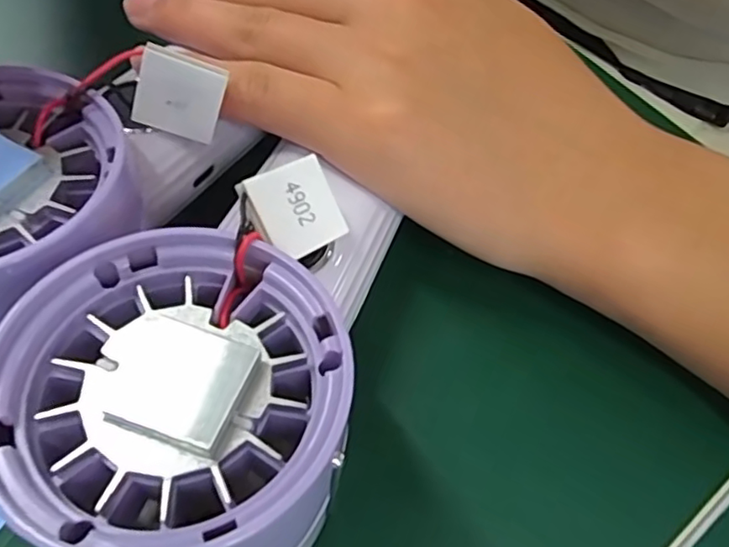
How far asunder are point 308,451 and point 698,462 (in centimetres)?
11.8

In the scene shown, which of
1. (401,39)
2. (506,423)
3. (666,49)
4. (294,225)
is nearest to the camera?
(294,225)

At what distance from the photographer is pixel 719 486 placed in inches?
6.33

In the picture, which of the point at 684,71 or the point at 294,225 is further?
the point at 684,71

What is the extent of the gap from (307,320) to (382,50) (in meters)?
0.077

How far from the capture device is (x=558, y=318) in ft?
0.629

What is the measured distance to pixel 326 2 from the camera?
169mm

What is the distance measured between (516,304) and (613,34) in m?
0.174

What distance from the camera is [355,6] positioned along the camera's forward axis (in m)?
0.165

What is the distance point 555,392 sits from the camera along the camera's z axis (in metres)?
0.182

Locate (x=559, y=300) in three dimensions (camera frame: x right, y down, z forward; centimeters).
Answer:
(6.3, 0.9, 19.5)

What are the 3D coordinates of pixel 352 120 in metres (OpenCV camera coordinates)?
(-0.003, -0.039, 0.154)

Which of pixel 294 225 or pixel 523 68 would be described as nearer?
pixel 294 225

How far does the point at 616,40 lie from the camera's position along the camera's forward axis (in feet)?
0.953

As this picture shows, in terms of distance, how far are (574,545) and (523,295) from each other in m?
0.074

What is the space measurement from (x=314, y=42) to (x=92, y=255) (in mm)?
81

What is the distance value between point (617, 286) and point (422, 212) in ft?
0.177

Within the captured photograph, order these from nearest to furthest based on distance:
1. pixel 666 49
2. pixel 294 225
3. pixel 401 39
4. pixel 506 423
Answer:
pixel 294 225, pixel 401 39, pixel 506 423, pixel 666 49

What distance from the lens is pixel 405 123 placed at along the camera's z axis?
151mm

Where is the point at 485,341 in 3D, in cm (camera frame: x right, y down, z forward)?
(3.8, 2.1, 19.2)

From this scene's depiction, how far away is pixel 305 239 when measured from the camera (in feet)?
0.456

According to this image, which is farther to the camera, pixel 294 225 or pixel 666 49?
pixel 666 49

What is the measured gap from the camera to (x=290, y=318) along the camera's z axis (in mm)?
127
